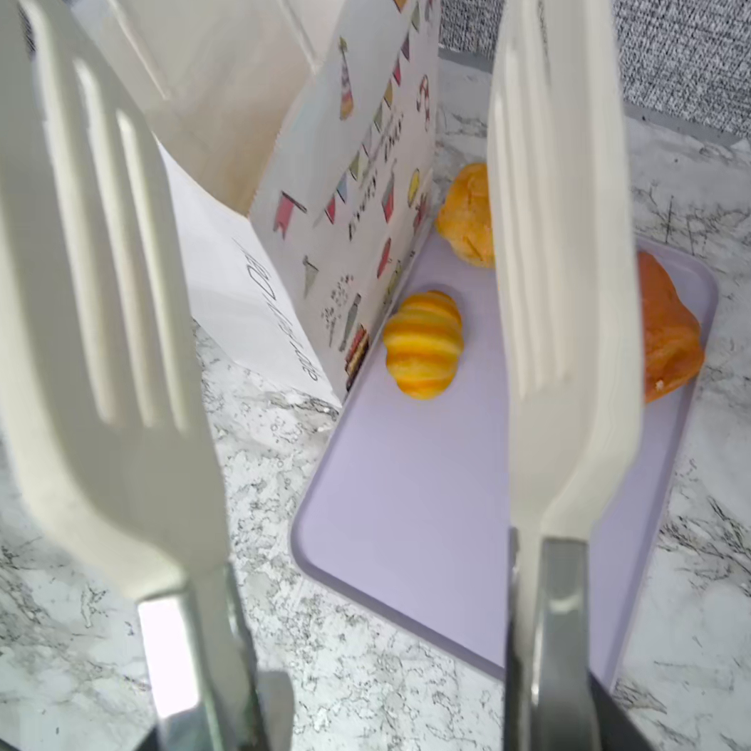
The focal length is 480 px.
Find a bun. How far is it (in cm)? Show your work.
Position in the image: (467, 212)
Opposite edges: (459, 173), (466, 262)
Span in pixels = √((466 − 459)² + (262 − 173)²) = 89 px
True span ≈ 7.6 cm
Distance = focal length × true span / span in pixels = 480 × 7.6 / 89 = 41.0 cm
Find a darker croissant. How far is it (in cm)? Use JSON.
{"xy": [666, 326], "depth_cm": 38.4}
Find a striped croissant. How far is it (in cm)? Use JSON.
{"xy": [422, 346], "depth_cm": 38.9}
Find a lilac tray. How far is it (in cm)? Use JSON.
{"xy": [422, 504], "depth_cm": 39.5}
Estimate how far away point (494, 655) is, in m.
0.36
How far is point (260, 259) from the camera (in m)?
0.20
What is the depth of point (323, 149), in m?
0.20
